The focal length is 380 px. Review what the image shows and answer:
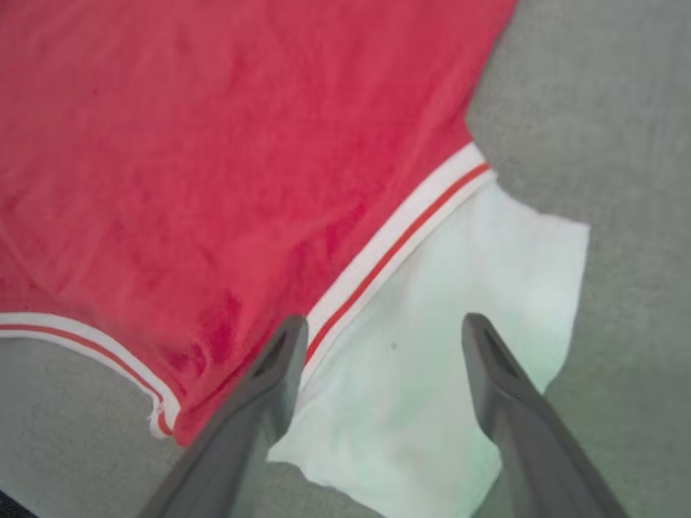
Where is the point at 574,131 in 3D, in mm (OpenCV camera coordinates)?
(114, -64, 180)

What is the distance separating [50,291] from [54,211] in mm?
45

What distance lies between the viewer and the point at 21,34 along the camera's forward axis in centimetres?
24.9

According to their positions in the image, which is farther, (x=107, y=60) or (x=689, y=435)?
(x=107, y=60)

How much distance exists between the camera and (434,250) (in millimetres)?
178

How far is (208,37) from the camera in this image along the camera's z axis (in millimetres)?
214

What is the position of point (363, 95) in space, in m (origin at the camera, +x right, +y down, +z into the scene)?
(0.009, -0.082, 0.191)

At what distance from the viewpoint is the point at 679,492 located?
0.14m

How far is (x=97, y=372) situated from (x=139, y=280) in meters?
0.06

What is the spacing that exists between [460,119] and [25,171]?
25.1cm

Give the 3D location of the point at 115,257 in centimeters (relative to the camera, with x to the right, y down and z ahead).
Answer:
(-12.0, -0.1, 20.7)

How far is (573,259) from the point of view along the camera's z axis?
0.543ft

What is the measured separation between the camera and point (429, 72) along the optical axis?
184 mm

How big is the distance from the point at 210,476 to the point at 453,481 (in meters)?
0.14

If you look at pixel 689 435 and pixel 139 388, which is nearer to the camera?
pixel 689 435

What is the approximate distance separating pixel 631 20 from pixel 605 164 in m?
0.09

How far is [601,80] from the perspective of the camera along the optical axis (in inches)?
7.25

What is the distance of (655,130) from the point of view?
17.3 cm

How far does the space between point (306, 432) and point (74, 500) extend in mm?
140

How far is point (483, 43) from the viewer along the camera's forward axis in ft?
0.59
